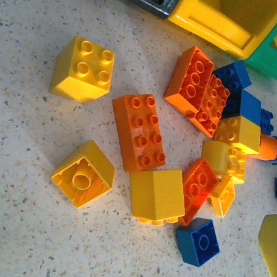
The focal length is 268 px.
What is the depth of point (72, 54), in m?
0.177
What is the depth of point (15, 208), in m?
0.178
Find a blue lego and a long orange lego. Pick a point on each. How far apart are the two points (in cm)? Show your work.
Blue lego: at (198, 241), depth ≈ 23.8 cm
Long orange lego: at (140, 131), depth ≈ 22.3 cm
Gap across the image ≈ 11.2 cm
Depth gap = 23.8 - 22.3 = 1.5 cm
Straight-line distance = sqrt(gap across the image^2 + depth gap^2) = sqrt(11.2^2 + 1.5^2) = 11.3 cm
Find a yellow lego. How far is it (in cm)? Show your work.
Pixel: (157, 195)
Opposite edges: (131, 199), (183, 195)
Size in pixels = sqrt((183 - 131)^2 + (199 - 195)^2) = 52 px
Real size ≈ 4.3 cm
Distance from the camera = focal length * real size / size in pixels = 268 * 4.3 / 52 = 22.2 cm
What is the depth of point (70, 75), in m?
0.173
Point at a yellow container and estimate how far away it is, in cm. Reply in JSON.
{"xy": [232, 3], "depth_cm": 32.8}
